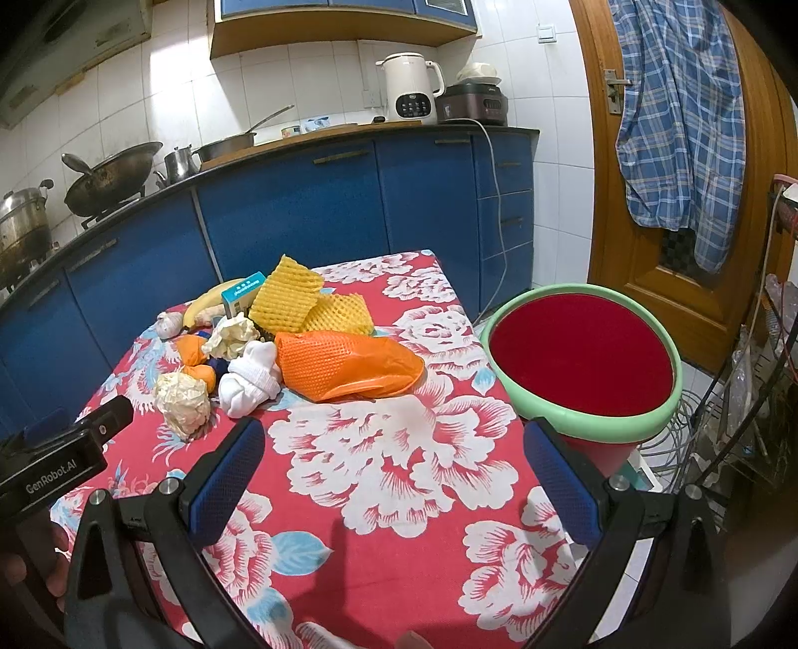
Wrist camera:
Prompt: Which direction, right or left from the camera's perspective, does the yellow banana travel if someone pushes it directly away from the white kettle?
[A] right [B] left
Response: B

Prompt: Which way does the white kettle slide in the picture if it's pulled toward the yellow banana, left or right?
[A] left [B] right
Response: A

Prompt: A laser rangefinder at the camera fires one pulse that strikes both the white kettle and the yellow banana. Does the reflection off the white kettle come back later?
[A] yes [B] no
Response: A

